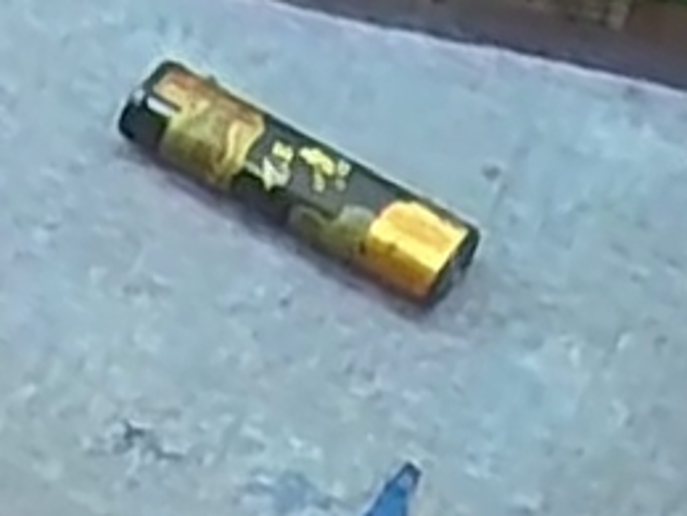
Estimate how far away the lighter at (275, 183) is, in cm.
38.5
